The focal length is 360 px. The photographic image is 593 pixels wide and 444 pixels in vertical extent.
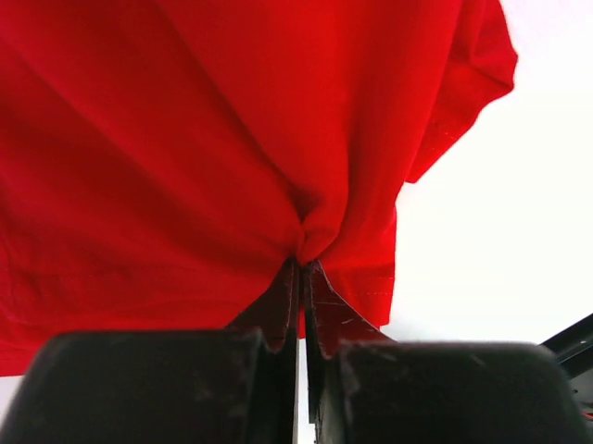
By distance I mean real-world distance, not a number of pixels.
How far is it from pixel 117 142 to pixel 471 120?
11.9 centimetres

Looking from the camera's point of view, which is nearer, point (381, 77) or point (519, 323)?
point (381, 77)

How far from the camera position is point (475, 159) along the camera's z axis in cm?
13.5

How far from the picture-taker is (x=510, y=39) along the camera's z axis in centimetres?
10.8

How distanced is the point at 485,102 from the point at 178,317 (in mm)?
149

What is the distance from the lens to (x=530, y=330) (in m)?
0.201

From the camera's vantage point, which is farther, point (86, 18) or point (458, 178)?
point (458, 178)

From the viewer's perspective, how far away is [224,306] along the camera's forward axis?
0.526ft

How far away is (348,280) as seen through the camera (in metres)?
0.156

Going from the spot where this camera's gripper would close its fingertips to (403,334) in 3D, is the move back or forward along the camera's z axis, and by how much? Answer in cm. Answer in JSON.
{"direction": "forward", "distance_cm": 4.5}

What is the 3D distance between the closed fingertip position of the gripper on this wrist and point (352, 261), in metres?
0.020

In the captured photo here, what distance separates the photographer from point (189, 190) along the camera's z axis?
130 millimetres

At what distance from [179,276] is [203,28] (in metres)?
0.093

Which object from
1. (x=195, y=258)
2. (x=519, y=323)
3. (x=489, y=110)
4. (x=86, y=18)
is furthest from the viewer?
(x=519, y=323)

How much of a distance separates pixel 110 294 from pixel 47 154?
0.062 m

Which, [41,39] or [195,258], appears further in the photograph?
[195,258]

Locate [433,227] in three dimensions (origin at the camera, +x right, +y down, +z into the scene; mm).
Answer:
(56, 2, 152)

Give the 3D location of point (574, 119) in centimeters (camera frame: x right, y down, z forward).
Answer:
(9.8, -3.7, 12.8)

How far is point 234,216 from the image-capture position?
13.5 centimetres

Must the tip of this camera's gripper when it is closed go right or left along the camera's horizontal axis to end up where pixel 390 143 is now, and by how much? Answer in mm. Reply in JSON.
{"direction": "right", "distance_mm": 29}

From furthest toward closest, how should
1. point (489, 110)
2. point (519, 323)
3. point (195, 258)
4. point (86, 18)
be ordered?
point (519, 323)
point (195, 258)
point (489, 110)
point (86, 18)

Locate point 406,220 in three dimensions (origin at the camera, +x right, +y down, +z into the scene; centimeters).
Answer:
(4.3, -0.1, 14.9)

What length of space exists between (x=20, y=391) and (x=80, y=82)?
0.105 meters

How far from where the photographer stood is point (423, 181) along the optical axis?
0.139 meters

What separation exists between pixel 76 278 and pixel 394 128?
14.0cm

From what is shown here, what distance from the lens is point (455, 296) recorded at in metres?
0.179

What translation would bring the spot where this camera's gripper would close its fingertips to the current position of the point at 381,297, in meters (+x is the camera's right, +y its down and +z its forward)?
(0.035, 0.015, 0.015)
